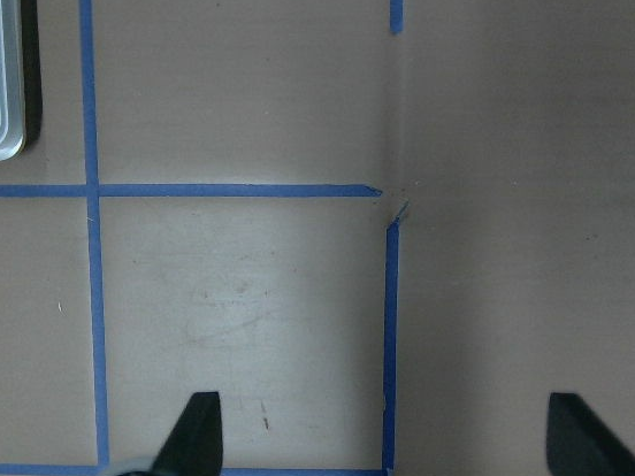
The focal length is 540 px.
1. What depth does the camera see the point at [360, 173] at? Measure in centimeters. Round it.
The camera is 42 cm from the point at [360, 173].
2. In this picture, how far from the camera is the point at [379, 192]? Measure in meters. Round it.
Maybe 0.42 m.
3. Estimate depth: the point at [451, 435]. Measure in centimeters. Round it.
Maybe 45 cm.
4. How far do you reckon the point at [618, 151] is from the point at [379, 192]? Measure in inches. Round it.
About 7 in, straight-line.
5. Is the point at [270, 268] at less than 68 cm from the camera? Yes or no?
yes
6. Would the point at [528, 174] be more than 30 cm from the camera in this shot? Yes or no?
yes
